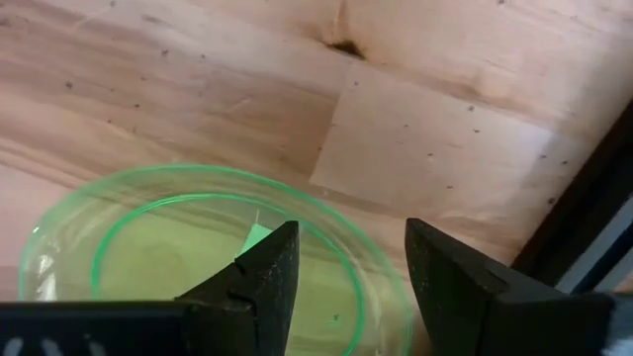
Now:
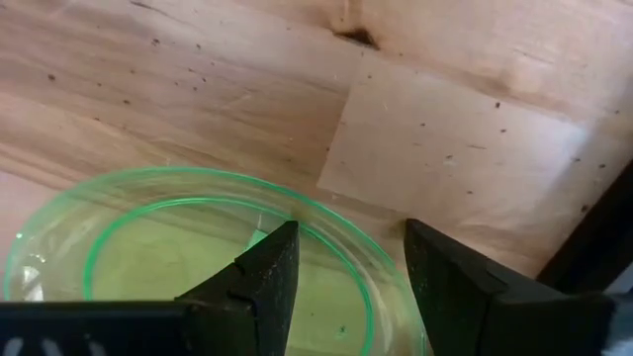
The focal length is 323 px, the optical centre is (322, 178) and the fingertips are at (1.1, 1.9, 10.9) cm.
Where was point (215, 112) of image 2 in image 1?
[218, 115]
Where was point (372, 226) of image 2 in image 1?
[362, 219]
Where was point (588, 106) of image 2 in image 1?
[549, 109]
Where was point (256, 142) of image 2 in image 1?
[255, 143]
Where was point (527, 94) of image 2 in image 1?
[496, 99]
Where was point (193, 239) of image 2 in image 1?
[196, 234]
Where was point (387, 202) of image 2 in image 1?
[375, 197]
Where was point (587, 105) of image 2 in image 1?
[548, 108]
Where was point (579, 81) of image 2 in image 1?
[539, 88]
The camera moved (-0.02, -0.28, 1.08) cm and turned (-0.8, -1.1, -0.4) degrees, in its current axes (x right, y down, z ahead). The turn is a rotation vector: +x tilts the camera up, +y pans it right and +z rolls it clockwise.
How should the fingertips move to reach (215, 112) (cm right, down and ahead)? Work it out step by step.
In image 1: (218, 115)
Lens distortion: small
Without the rotation = (218, 115) rotated by (0.8, 1.1, 0.4) degrees = (225, 110)
Shift in x = 225 − 215 = 10 px
Pixels from centre = 225 − 322 = -97 px
Depth = (focal length × move right − pixels from centre × move ahead) ÷ shift = (323 × (-0.02) − (-97) × 1.08) ÷ 10 = (-6.46 − (-104.76)) ÷ 10 = 98.3 ÷ 10 = 9.8 cm
Right of the camera = (x − centre x) × depth ÷ focal length = (215 − 322) × 9.8 ÷ 323 = -3.2 cm
Down from the camera = (y − centre y) × depth ÷ focal length = (112 − 178) × 9.8 ÷ 323 = -2.0 cm
Offset = (right, down, depth) − fingertips = (-3.2, -2.0, 9.8) − (1.1, 1.9, 10.9) = (-4.3, -3.9, -1.1) cm
Between the fingers? no
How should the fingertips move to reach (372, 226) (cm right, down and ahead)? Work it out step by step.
In image 1: (362, 219)
Lens distortion: small
Without the rotation = (362, 219) rotated by (0.8, 1.1, 0.4) degrees = (368, 215)
Shift in y = 215 − 226 = -11 px
Pixels from centre = 215 − 178 = 37 px
Depth = (focal length × move down − pixels from centre × move ahead) ÷ shift = (323 × (-0.28) − 37 × 1.08) ÷ (-11) = (-90.44 − 39.96) ÷ (-11) = -130.4 ÷ (-11) = 11.9 cm
Right of the camera = (x − centre x) × depth ÷ focal length = (372 − 322) × 11.9 ÷ 323 = 1.8 cm
Down from the camera = (y − centre y) × depth ÷ focal length = (226 − 178) × 11.9 ÷ 323 = 1.8 cm
Offset = (right, down, depth) − fingertips = (1.8, 1.8, 11.9) − (1.1, 1.9, 10.9) = (0.7, -0.1, 1.0) cm
Between the fingers? maybe
